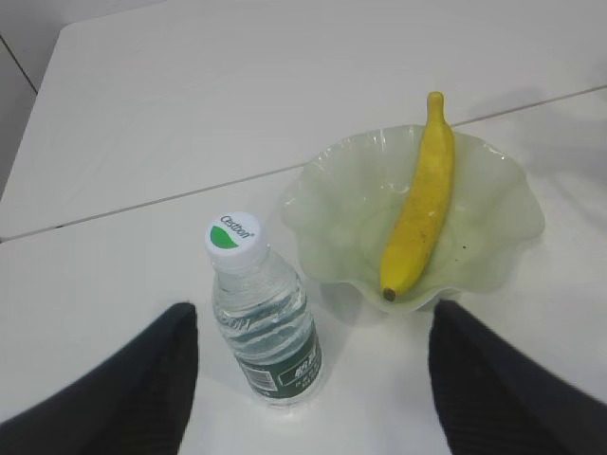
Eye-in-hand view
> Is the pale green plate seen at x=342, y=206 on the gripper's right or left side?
right
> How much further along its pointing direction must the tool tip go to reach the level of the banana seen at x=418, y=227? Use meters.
0.279 meters
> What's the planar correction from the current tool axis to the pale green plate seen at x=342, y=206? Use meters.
0.035 meters to the right, 0.092 meters down
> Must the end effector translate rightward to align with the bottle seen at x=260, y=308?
no
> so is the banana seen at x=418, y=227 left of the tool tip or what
no
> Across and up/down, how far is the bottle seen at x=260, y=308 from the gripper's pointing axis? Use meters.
0.028 meters to the left, 0.074 meters down
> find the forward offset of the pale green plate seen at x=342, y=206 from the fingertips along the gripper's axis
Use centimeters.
34.5 centimeters
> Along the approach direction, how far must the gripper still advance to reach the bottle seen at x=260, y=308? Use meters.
0.128 meters
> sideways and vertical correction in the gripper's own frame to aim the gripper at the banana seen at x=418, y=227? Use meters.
0.097 meters to the right, 0.087 meters down
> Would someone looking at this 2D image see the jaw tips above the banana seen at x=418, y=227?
no
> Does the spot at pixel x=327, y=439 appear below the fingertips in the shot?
yes
